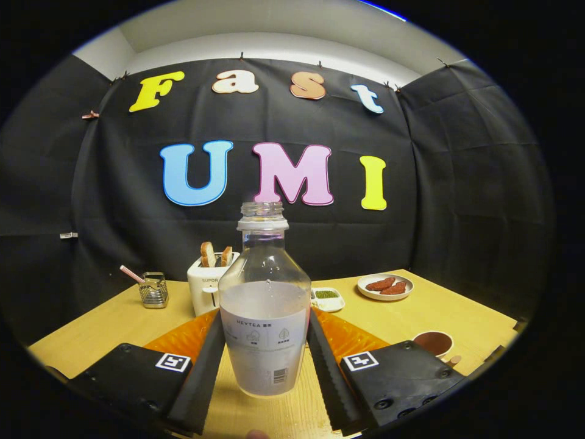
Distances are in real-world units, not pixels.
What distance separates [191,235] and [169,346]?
0.693m

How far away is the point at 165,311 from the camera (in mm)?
409

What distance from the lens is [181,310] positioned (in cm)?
43.2

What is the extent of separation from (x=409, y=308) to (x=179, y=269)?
32.31 inches

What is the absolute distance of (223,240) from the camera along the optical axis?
72.2 cm

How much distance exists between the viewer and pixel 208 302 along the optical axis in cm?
37.3

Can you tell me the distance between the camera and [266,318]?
0.095 metres

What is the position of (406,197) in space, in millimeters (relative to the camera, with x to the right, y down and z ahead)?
(668, -149, 1023)

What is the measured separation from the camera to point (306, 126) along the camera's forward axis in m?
0.827

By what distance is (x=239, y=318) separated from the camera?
0.317 feet

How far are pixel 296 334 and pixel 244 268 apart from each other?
0.058 m

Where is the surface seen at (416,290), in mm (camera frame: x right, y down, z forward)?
(452, 279, 570)

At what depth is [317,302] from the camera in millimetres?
517

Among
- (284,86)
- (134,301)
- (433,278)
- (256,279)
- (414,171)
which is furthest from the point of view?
(414,171)

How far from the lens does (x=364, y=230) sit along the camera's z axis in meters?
0.916

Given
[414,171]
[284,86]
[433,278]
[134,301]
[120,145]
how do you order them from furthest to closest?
1. [414,171]
2. [433,278]
3. [284,86]
4. [120,145]
5. [134,301]

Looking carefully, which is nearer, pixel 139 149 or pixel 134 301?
pixel 134 301

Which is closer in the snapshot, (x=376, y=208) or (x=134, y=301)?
(x=134, y=301)

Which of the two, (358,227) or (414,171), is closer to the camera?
(358,227)

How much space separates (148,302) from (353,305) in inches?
22.98

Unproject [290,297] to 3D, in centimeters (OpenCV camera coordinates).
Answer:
(0.0, 4.9, 10.3)

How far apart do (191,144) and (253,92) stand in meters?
0.431

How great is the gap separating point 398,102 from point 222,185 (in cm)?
140.6
